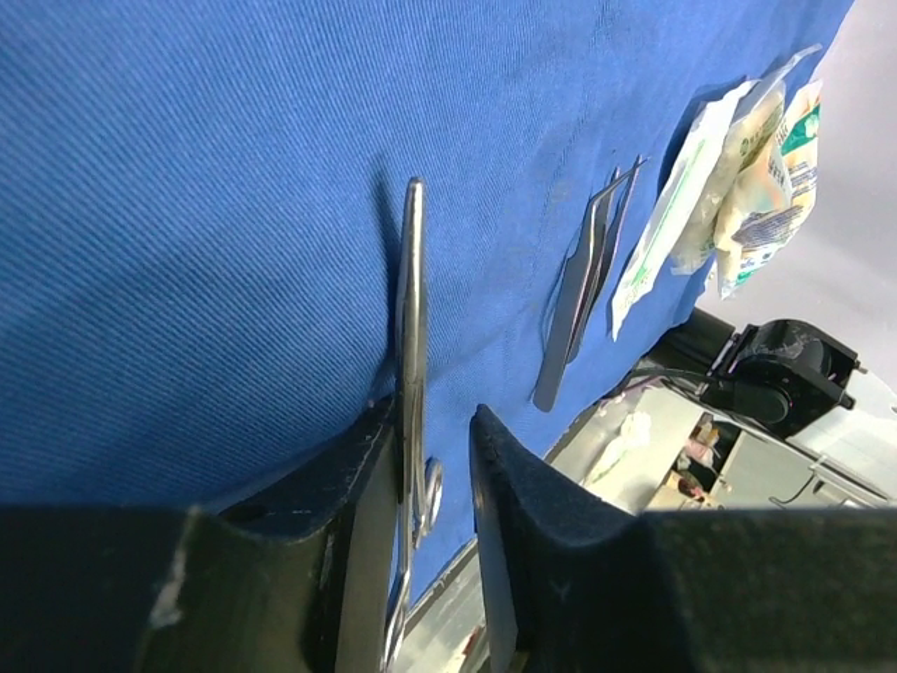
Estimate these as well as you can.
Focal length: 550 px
From the look of it, the scissors @ (411, 281) are 10.2 centimeters from the camera.
Seen from the wrist camera, the scissors @ (411, 281) are offset from the fingertips by 0.3 centimeters to the left.
